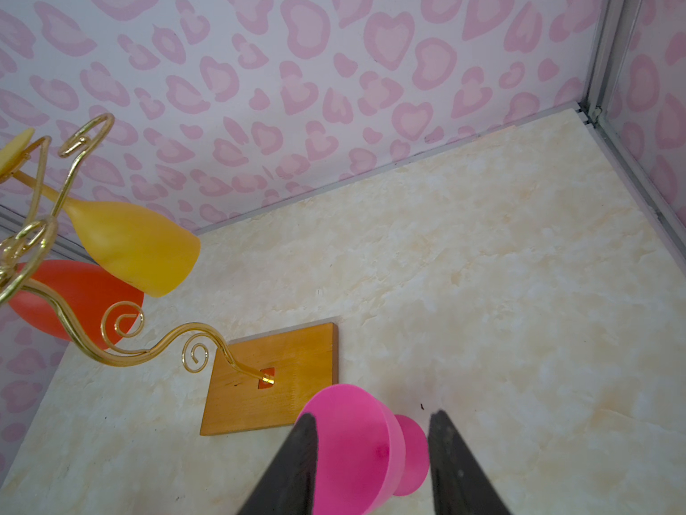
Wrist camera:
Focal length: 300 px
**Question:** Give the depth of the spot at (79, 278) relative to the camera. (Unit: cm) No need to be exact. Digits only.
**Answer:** 36

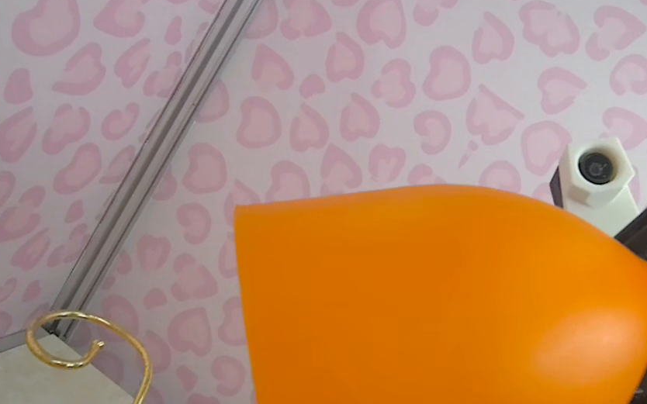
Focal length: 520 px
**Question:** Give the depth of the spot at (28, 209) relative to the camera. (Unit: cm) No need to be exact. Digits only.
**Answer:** 69

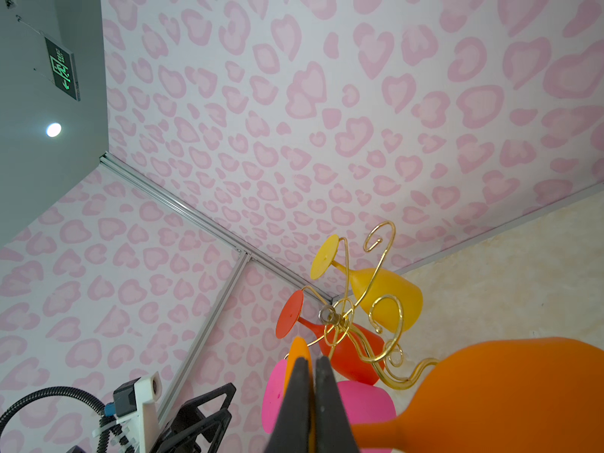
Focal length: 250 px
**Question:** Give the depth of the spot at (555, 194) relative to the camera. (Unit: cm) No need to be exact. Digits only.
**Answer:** 48

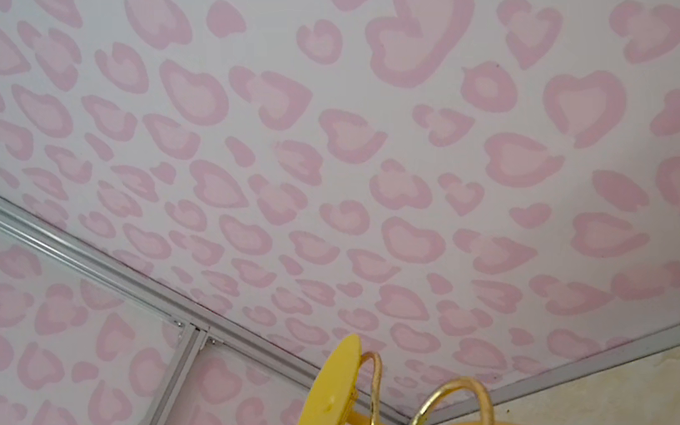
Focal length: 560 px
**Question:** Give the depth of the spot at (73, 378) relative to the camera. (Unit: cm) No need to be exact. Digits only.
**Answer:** 79

